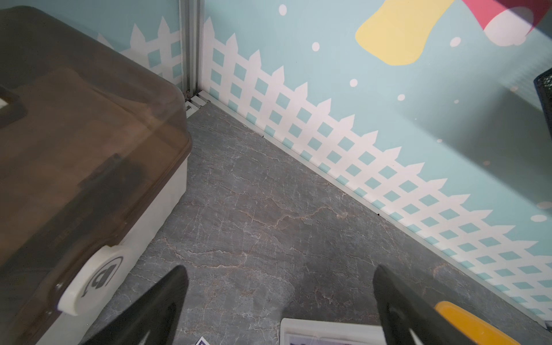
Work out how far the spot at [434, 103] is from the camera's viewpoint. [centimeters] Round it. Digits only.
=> 34
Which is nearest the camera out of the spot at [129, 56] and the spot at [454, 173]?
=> spot at [129, 56]
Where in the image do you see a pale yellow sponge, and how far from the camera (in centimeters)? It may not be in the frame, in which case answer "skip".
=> skip
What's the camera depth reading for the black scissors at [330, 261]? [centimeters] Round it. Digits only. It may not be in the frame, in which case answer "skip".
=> skip
